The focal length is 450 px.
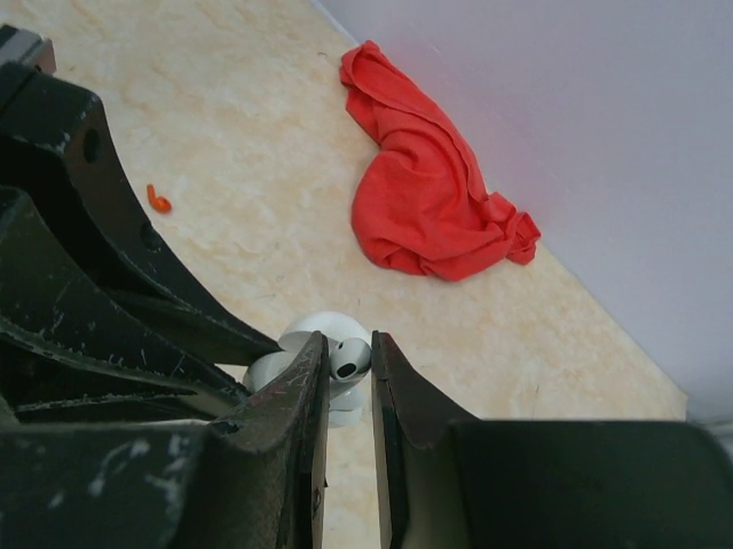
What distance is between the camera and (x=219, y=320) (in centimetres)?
14.5

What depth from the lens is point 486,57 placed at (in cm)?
60.5

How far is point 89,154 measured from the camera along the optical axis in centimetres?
9.7

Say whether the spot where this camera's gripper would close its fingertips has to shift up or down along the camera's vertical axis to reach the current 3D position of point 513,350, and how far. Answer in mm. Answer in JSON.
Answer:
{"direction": "down", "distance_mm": 73}

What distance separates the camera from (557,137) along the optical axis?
0.62 meters

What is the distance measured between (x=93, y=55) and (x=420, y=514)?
0.56 meters

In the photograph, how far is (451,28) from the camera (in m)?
0.61

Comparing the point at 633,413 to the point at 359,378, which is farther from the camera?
the point at 633,413

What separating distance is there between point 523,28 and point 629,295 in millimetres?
424

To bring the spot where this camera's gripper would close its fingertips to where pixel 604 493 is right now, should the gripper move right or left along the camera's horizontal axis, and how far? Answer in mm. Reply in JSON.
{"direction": "right", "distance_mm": 21}

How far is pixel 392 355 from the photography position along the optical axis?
11.7cm

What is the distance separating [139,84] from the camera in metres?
0.47

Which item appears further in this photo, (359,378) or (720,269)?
(720,269)

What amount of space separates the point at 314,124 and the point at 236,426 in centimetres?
54.9

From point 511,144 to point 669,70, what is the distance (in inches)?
8.06

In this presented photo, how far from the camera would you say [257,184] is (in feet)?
1.60

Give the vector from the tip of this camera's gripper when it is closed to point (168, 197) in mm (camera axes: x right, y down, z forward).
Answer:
(-187, -98, 282)

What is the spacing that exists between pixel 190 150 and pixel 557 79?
46.0cm

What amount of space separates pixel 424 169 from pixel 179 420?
0.43 metres

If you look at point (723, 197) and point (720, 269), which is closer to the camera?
point (723, 197)

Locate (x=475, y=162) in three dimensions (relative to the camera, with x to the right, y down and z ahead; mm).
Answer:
(143, -151, 585)

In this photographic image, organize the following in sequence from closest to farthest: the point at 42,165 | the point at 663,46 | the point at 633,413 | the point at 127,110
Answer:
the point at 42,165, the point at 127,110, the point at 663,46, the point at 633,413

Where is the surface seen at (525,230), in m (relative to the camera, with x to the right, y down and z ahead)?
(0.246, -0.074, 0.694)

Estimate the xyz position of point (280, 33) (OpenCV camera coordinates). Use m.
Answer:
(-0.120, -0.340, 0.619)

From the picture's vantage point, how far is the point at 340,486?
15.49 inches

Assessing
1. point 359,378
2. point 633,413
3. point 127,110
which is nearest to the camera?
point 359,378

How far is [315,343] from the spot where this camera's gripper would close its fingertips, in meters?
0.02
